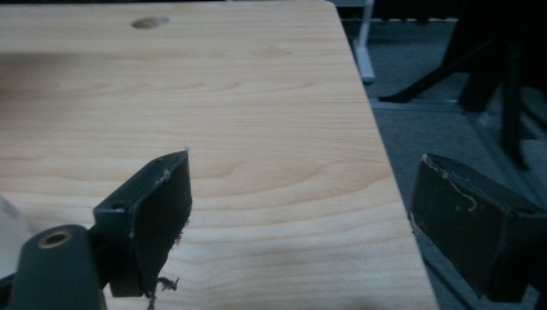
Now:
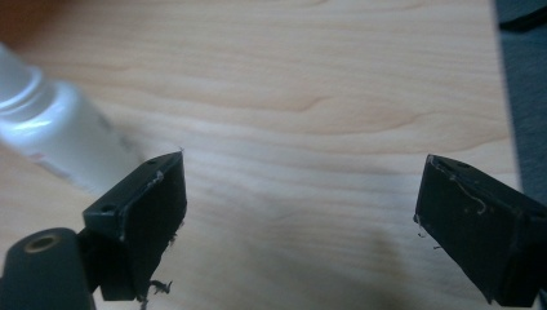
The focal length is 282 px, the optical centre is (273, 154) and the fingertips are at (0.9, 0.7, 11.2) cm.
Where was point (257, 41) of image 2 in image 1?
[177, 122]
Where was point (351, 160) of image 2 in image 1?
[271, 213]
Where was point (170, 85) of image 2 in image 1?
[91, 169]
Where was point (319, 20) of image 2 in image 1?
[232, 100]
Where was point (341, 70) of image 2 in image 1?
[254, 138]
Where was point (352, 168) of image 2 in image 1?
[273, 219]
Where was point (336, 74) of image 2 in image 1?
[250, 141]
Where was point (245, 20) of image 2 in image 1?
[166, 104]
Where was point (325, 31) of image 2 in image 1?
[238, 108]
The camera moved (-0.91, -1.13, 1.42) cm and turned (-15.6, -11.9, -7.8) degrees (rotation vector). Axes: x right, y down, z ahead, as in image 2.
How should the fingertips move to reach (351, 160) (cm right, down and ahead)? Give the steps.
In image 1: (271, 213)
Lens distortion: small
Corrected for the turn = (271, 213) rotated by (15.6, 11.9, 7.8) degrees = (327, 139)
Shift in x = 327 - 351 = -24 px
Pixels from centre = 327 - 273 = 54 px
Depth = (focal length * move right - pixels from centre * move ahead) / shift = (282 * (-0.91) - 54 * 1.42) / (-24) = (-256.62 - 76.68) / (-24) = -333.3 / (-24) = 13.9 cm
Right of the camera = (x - centre x) * depth / focal length = (351 - 273) * 13.9 / 282 = 3.8 cm
Down from the camera = (y - centre y) * depth / focal length = (160 - 154) * 13.9 / 282 = 0.3 cm
Offset = (right, down, depth) - fingertips = (3.8, 0.3, 13.9) - (0.9, 0.7, 11.2) = (2.9, -0.4, 2.7) cm
Between the fingers? no
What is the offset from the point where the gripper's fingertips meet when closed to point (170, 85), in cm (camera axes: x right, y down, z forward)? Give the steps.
In image 1: (91, 169)
Lens distortion: small
Corrected for the turn = (91, 169) rotated by (15.6, 11.9, 7.8) degrees = (166, 74)
Shift in y = 74 - 85 = -11 px
Pixels from centre = 74 - 154 = -80 px
Depth = (focal length * move down - pixels from centre * move ahead) / shift = (282 * (-1.13) - (-80) * 1.42) / (-11) = (-318.66 - (-113.6)) / (-11) = -205.06 / (-11) = 18.6 cm
Right of the camera = (x - centre x) * depth / focal length = (170 - 273) * 18.6 / 282 = -6.8 cm
Down from the camera = (y - centre y) * depth / focal length = (85 - 154) * 18.6 / 282 = -4.6 cm
Offset = (right, down, depth) - fingertips = (-6.8, -4.6, 18.6) - (0.9, 0.7, 11.2) = (-7.7, -5.3, 7.4) cm
Between the fingers? no
